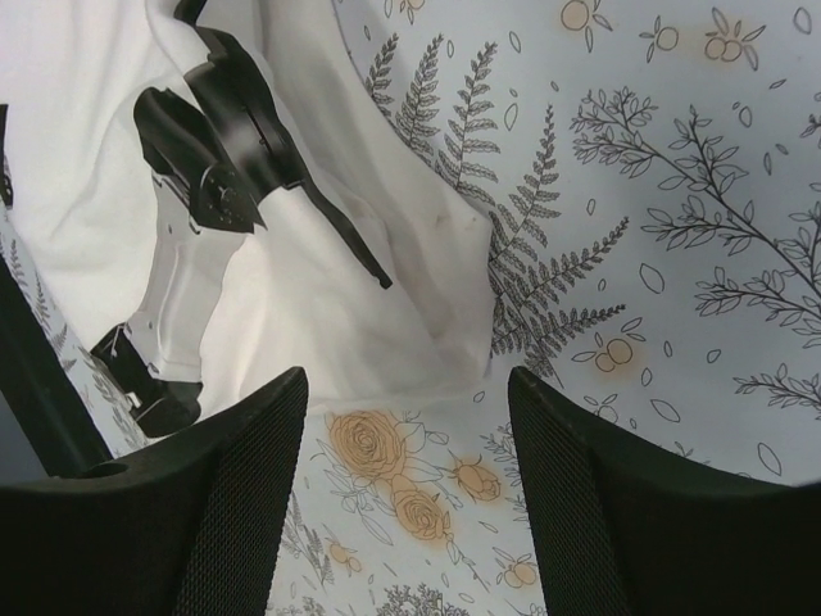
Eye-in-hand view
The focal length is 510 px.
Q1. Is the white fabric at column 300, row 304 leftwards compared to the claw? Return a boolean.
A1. true

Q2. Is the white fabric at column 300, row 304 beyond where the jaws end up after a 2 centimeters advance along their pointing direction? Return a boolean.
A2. true

